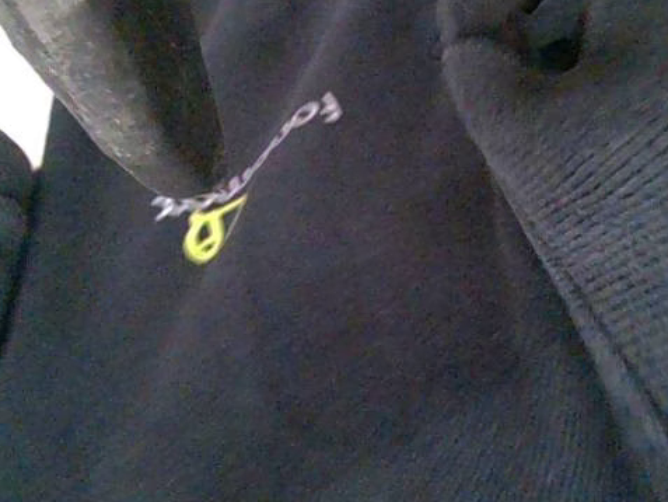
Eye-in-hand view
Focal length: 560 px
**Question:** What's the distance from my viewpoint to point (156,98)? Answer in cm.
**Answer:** Roughly 7.0 centimetres.

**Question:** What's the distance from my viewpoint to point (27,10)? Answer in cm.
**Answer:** Roughly 6.1 centimetres.

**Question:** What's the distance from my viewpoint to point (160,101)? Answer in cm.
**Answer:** Roughly 7.1 centimetres.

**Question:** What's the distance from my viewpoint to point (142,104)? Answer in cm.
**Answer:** Roughly 6.9 centimetres.

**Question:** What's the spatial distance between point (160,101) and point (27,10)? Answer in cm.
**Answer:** Around 1.7 centimetres, point to point.

